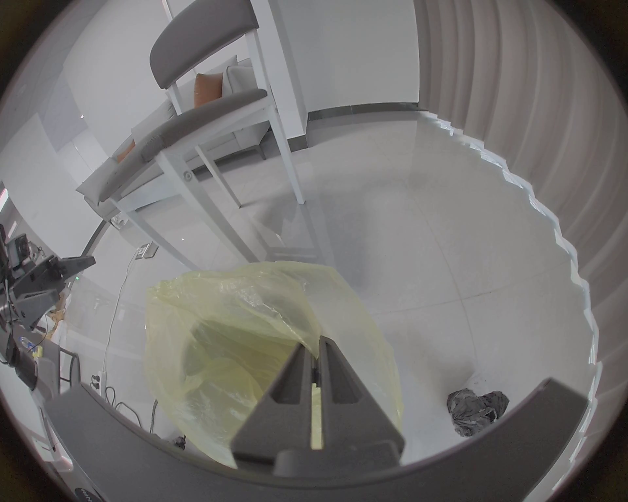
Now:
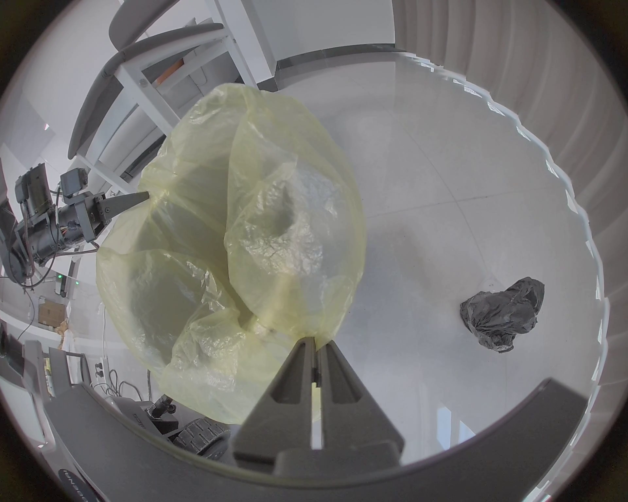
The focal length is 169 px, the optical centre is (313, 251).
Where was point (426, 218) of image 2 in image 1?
[432, 317]
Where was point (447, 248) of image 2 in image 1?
[446, 346]
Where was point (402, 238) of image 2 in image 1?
[408, 336]
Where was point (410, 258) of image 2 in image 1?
[413, 355]
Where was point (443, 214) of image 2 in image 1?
[447, 313]
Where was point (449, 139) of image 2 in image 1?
[464, 228]
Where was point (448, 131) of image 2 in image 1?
[463, 217]
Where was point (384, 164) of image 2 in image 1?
[402, 258]
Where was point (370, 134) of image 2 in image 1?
[391, 220]
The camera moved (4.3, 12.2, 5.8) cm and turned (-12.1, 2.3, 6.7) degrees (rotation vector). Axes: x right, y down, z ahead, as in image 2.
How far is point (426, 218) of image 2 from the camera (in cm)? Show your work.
In image 1: (432, 317)
Lens distortion: too large to triangulate
Depth by eye: about 32.2 cm
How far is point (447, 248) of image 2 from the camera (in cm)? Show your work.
In image 1: (446, 346)
Lens distortion: too large to triangulate
Depth by eye: about 29.0 cm
